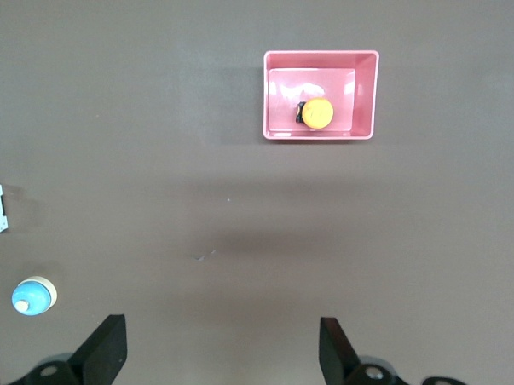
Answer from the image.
Where is the pink box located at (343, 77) left-right relative to the gripper fingers, and how far? Measure in centimetres. right by 15.4
My fingers need to get to the yellow button. Left or right, up or down, forward or back, by how much each? Measure in centimetres. right by 10.2, then up by 14.9, then forward by 26.8
From the tips of the fingers, how far forward along the approach axis is the pink box? Measure in centimetres. 34.3
